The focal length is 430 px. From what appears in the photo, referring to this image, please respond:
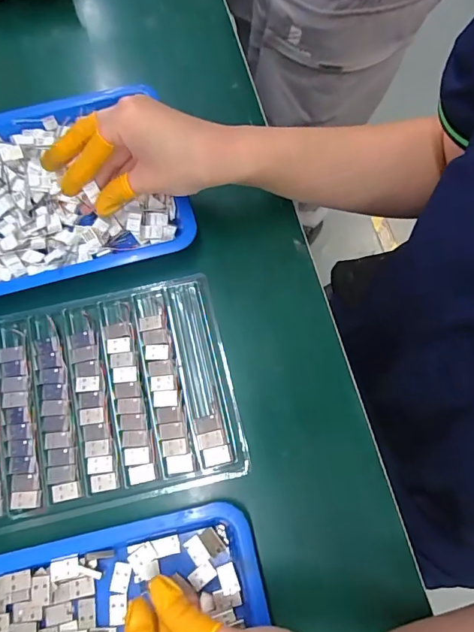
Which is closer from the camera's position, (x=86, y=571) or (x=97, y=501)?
(x=86, y=571)

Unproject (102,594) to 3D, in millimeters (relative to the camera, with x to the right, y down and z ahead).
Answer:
(-92, 190, 278)

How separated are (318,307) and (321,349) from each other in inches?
1.42

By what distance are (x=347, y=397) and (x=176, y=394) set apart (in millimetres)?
133

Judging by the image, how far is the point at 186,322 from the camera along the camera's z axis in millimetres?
349

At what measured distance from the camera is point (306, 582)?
0.31 meters

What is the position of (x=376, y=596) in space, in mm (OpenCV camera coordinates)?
(100, 202, 298)

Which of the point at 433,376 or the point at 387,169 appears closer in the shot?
the point at 433,376

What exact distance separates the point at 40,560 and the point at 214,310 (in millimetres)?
217

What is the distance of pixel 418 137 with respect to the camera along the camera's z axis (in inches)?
14.12

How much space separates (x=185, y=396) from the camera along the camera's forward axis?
324mm

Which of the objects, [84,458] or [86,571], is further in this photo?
[84,458]

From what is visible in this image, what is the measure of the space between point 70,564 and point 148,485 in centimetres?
7.1

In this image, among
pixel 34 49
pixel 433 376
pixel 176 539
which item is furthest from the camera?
pixel 34 49

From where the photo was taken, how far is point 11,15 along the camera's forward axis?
467 millimetres

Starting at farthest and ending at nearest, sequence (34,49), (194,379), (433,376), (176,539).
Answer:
(34,49), (194,379), (176,539), (433,376)

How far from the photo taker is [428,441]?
0.28 metres

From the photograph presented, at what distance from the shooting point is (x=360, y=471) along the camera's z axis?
318 mm

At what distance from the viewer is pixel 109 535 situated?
274 mm

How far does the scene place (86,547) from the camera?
273mm

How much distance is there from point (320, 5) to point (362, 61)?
3.82 inches

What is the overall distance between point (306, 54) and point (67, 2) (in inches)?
10.71

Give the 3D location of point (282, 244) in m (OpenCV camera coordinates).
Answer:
(0.040, -0.061, 0.382)
